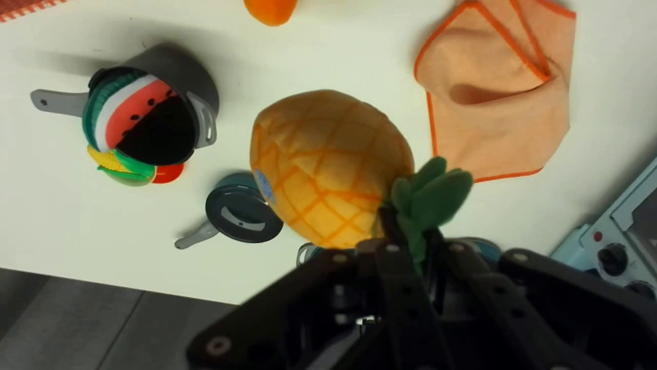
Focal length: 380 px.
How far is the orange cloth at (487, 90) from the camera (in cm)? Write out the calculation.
True span ~ 14.4 cm
Edge pixels: (426, 90), (568, 90)
Span in pixels = 568 - 426 = 142 px
Depth = focal length * true span / span in pixels = 380 * 14.4 / 142 = 38.5 cm
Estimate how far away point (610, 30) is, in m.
0.38
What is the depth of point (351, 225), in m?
0.17
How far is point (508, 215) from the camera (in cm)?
53.8
